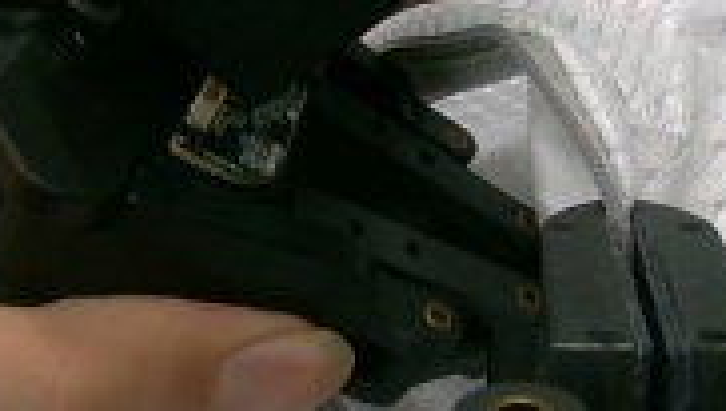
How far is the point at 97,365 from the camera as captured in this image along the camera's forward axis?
96 millimetres

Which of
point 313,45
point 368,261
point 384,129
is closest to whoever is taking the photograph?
point 313,45

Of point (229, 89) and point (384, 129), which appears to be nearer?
point (229, 89)

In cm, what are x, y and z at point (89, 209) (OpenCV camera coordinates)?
(-2.6, 0.0, 9.1)

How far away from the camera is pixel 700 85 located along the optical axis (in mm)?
196

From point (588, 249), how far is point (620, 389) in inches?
1.15

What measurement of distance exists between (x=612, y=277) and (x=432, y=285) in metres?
0.03

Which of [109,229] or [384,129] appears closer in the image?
[109,229]

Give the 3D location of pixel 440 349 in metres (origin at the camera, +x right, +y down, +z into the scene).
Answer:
(0.011, 0.020, 0.119)

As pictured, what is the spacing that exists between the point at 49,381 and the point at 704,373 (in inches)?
2.68

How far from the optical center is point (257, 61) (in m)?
0.09

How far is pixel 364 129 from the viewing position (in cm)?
14.9

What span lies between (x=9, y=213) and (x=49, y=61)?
0.62 inches

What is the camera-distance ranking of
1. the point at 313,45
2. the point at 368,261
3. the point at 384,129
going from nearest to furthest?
1. the point at 313,45
2. the point at 368,261
3. the point at 384,129

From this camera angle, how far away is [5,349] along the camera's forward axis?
97mm

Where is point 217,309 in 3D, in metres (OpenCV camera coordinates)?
(-0.015, 0.012, 0.101)

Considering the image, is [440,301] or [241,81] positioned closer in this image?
[241,81]

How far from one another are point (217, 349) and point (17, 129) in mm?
29

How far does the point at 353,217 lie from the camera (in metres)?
0.12

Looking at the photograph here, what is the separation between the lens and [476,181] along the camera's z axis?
0.17 meters

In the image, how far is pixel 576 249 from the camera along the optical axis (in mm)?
119

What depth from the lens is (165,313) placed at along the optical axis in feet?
0.32
